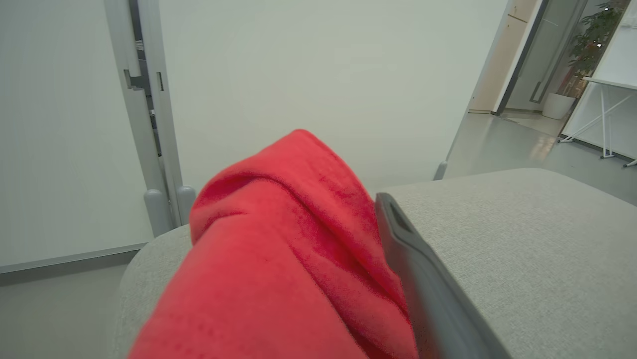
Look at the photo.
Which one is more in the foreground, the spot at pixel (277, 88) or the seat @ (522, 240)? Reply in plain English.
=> In the depth comparison of the spot at pixel (277, 88) and the seat @ (522, 240), the closer one is the seat @ (522, 240).
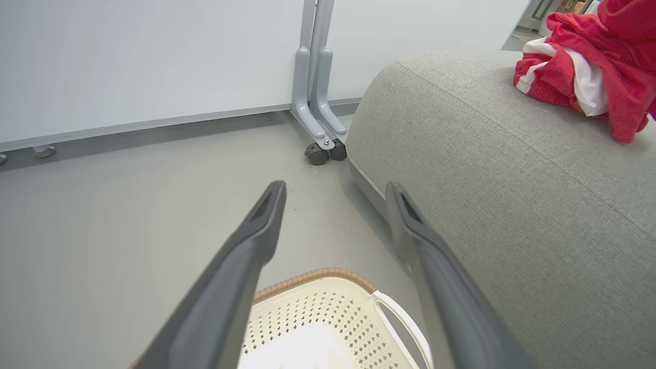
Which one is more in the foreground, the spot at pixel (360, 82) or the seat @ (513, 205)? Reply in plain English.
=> In the depth comparison of the spot at pixel (360, 82) and the seat @ (513, 205), the closer one is the seat @ (513, 205).
